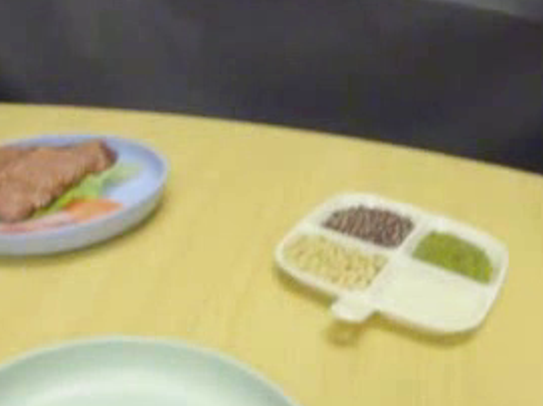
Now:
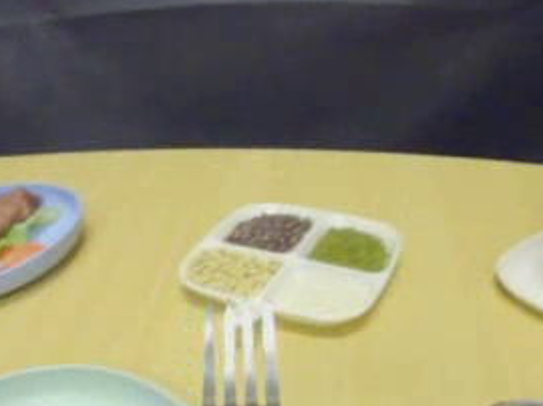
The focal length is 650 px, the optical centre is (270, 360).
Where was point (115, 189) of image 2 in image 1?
[199, 157]
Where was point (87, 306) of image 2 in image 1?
[167, 276]
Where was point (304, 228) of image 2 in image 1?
[406, 226]
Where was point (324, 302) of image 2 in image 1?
[432, 308]
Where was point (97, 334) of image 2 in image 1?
[178, 308]
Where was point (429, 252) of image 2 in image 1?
[534, 271]
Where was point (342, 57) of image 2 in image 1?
[443, 58]
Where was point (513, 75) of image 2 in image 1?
out of view
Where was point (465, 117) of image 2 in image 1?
out of view
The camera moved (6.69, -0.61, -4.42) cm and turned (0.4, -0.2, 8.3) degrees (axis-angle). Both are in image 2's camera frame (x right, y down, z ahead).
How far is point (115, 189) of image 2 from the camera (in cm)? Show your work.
Match in image 1: (199, 157)
Lens distortion: too large to triangulate
Depth: about 70.8 cm
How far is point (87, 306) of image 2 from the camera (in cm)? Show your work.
Match in image 1: (167, 276)
Lens distortion: too large to triangulate
Depth: about 52.1 cm
